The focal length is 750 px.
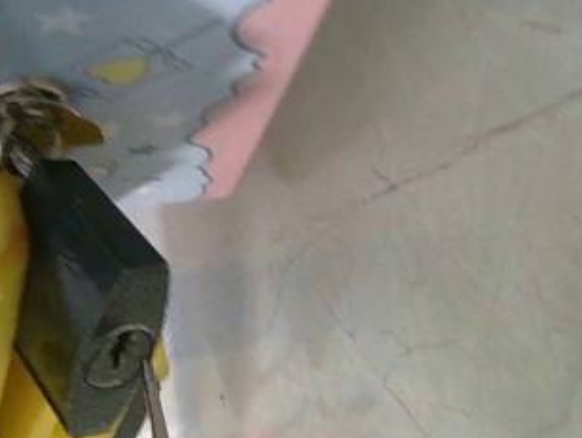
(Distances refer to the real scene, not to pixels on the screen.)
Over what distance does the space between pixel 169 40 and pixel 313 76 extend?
5.7 centimetres

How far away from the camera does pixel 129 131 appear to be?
0.430 ft

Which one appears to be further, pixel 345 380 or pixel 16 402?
pixel 345 380

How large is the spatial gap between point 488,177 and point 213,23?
0.141ft

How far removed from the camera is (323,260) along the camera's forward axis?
16.7 centimetres

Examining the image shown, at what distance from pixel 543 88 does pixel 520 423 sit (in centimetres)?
4.6

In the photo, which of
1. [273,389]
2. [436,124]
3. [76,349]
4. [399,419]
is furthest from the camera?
[273,389]

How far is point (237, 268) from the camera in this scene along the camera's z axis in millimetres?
236

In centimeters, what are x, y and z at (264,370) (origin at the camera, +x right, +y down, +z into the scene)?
(-0.8, 4.6, 22.5)

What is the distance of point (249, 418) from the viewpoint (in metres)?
0.251

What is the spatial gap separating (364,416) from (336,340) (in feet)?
0.059

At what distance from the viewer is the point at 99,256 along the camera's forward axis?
95 mm

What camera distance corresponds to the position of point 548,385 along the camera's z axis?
0.330 ft

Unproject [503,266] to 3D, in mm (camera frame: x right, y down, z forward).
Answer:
(29, 7, 106)

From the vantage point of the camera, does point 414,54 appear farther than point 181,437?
No

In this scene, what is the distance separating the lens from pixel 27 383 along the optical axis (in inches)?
4.62

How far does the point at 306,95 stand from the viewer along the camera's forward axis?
0.163 m

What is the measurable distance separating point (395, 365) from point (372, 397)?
0.015 metres

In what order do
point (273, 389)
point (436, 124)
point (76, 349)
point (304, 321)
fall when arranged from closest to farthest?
point (76, 349)
point (436, 124)
point (304, 321)
point (273, 389)

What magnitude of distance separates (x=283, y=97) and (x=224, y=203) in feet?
0.230

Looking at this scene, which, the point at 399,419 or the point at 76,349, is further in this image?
the point at 399,419

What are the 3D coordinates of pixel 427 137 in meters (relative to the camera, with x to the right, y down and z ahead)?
(0.021, -0.012, 0.120)

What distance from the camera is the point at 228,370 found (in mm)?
268
